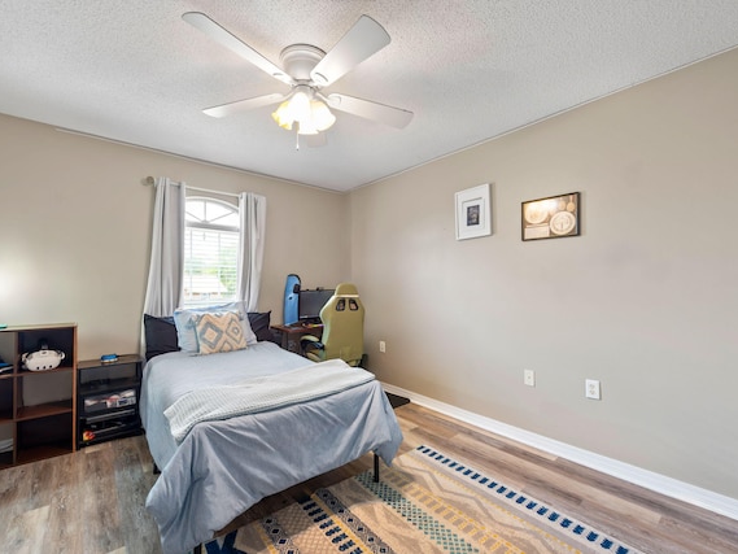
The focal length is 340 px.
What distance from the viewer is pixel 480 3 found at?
5.05ft

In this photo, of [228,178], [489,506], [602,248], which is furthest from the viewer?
[228,178]

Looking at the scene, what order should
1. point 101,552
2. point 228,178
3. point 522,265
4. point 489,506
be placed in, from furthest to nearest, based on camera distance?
point 228,178 > point 522,265 > point 489,506 > point 101,552

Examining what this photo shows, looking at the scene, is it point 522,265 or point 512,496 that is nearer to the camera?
point 512,496

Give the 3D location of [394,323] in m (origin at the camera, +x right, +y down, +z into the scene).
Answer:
(0.29, 0.53, 3.86)

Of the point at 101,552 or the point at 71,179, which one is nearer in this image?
the point at 101,552

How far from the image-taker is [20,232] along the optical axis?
2.52 metres

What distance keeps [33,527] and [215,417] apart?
1.19 m

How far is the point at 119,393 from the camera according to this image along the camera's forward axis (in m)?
2.61

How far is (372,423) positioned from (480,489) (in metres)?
0.77

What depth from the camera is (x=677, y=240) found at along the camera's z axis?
2053 millimetres

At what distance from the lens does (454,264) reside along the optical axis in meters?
3.24

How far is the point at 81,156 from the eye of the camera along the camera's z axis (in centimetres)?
278

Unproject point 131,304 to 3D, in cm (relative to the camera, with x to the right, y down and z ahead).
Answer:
(-215, 25, 300)

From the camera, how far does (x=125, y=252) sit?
2.97 m

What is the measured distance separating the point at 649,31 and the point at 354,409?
252 cm

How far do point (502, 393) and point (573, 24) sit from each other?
2.51m

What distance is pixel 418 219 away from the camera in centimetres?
362

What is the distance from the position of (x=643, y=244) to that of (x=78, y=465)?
3993 mm

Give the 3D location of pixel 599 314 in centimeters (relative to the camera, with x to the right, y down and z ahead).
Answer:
(157, 26, 235)

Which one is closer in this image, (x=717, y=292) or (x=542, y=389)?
(x=717, y=292)

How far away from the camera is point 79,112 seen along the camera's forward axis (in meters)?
2.43

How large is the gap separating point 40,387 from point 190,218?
1827 mm
